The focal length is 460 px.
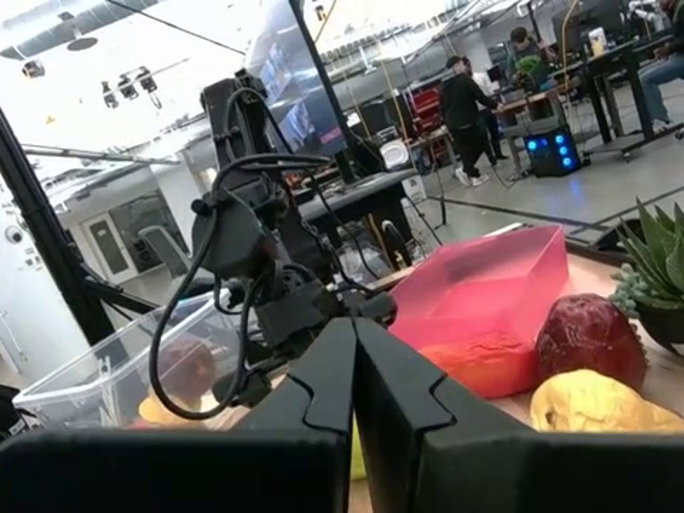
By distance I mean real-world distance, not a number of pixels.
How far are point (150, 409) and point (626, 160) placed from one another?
4675mm

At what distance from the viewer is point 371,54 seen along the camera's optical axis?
4739mm

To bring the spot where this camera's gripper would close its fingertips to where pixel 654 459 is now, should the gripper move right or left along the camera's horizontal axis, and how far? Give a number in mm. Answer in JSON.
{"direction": "right", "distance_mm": 21}

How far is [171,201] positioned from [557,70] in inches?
146.88

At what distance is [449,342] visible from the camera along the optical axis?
0.478 meters

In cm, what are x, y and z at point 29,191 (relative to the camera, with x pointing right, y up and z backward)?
(-47.4, 9.8, -66.6)

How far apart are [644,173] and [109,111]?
4.549m

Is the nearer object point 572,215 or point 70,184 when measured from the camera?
point 572,215

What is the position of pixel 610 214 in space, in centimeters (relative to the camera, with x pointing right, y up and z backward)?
(174.5, 27.4, -314.9)

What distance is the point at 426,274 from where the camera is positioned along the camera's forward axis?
27.67 inches

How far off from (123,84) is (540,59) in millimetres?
3826

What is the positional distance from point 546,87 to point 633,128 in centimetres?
88.9

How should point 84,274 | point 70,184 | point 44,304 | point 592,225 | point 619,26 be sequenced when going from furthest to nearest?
point 70,184 > point 619,26 > point 44,304 > point 592,225 > point 84,274

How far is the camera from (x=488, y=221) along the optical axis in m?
3.935

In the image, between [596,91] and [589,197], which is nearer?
[589,197]

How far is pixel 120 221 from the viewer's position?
434.5cm

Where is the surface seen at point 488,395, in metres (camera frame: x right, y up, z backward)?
(0.134, -0.129, -0.438)

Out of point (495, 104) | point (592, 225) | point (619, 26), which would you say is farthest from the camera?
point (495, 104)

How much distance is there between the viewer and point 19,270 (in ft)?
10.917

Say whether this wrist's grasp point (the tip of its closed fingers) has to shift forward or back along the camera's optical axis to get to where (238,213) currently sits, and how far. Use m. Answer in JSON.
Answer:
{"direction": "forward", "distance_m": 0.276}

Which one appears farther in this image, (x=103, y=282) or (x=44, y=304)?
(x=44, y=304)

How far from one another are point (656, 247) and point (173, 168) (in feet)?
15.024

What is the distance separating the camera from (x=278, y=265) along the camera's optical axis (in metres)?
0.423

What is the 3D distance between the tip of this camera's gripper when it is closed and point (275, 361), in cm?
32.7

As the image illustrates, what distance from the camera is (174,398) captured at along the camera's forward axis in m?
0.495

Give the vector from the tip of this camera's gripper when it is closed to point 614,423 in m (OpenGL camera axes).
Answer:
(0.164, -0.083, -0.185)

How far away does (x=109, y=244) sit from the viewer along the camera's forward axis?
431.6 centimetres
